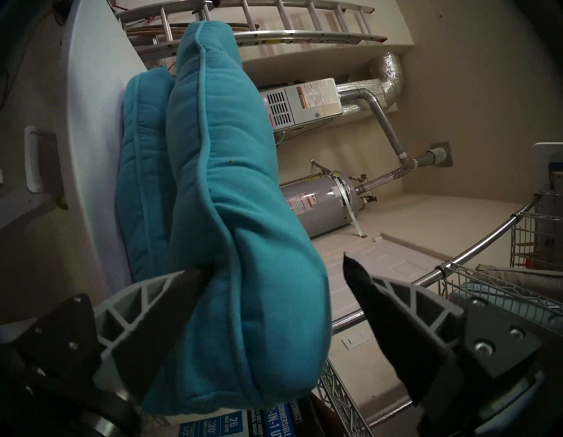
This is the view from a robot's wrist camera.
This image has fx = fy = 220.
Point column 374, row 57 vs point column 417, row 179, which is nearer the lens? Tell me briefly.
Should be point column 374, row 57.

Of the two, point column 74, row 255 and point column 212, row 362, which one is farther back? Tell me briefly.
Point column 74, row 255 is further away.

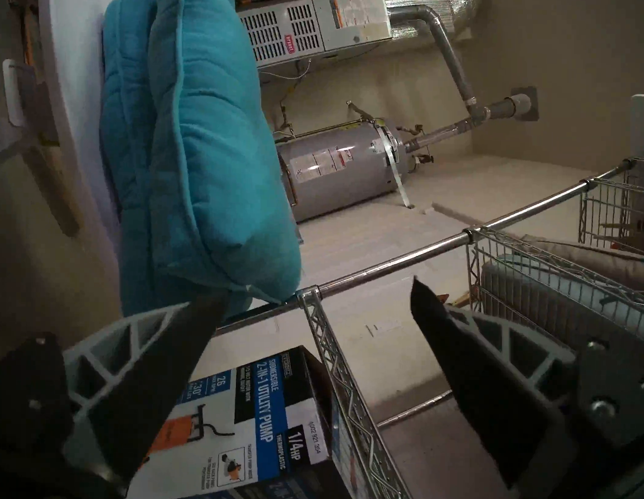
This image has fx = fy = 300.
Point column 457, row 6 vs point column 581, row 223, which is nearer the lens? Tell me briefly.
Should be point column 581, row 223.

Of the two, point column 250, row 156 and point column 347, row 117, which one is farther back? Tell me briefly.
Point column 347, row 117 is further away.

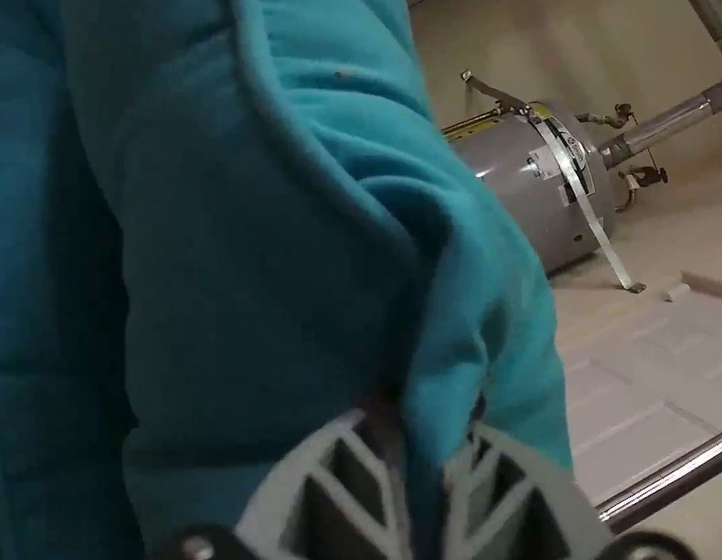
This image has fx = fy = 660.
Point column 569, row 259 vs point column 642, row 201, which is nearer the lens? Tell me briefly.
Should be point column 569, row 259.

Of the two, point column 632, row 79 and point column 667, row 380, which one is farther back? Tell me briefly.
Point column 632, row 79 is further away.

